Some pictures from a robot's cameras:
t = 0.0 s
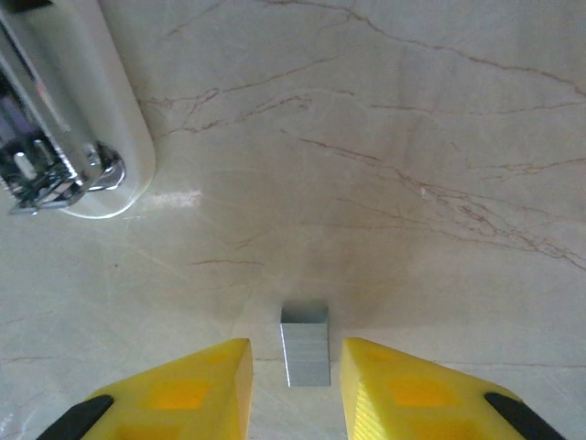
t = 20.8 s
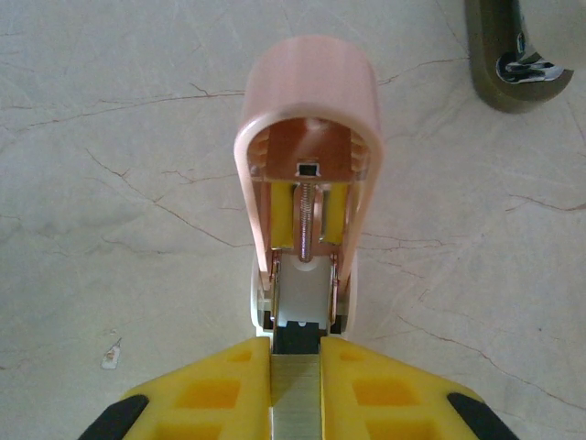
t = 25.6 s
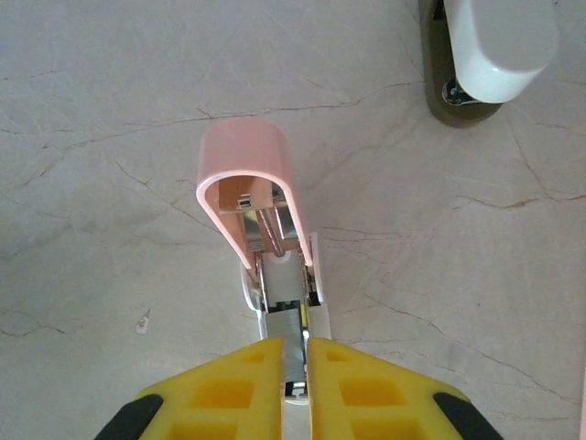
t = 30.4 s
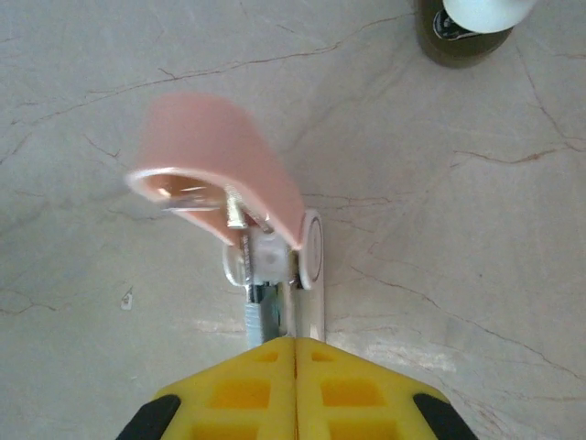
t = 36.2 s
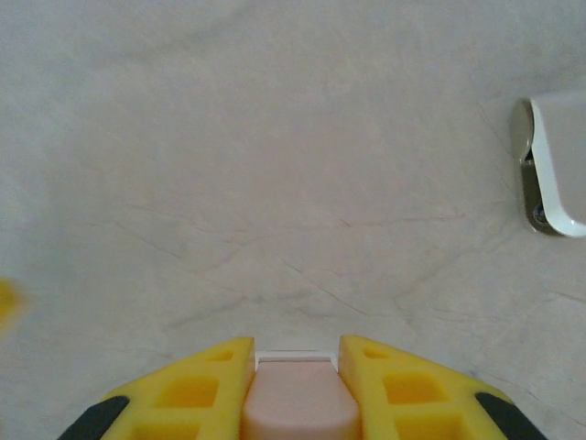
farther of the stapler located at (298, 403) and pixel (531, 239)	pixel (531, 239)
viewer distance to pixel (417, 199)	195mm
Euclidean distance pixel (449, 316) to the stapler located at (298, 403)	151mm
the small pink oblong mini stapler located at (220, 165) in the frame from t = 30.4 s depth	70mm
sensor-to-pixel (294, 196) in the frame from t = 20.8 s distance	76mm
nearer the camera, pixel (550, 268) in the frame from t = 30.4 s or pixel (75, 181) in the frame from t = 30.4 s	pixel (550, 268) in the frame from t = 30.4 s
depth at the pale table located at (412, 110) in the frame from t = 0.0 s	69mm
